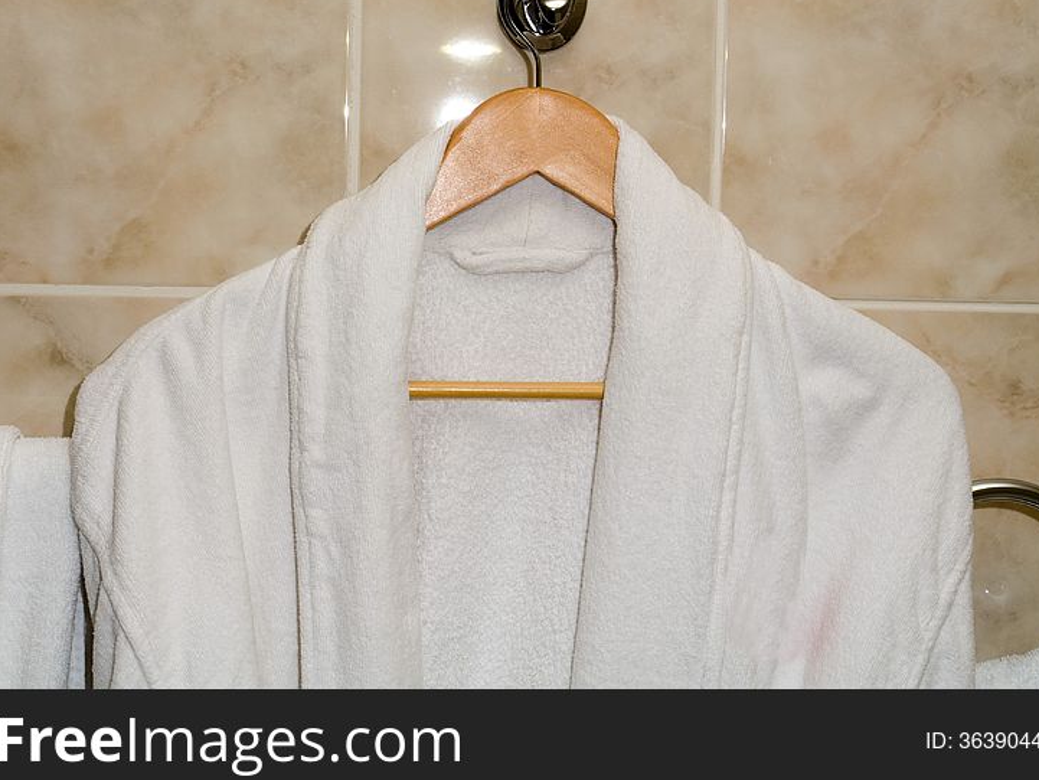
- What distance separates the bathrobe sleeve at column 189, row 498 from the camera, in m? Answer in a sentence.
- Its depth is about 0.869 meters.
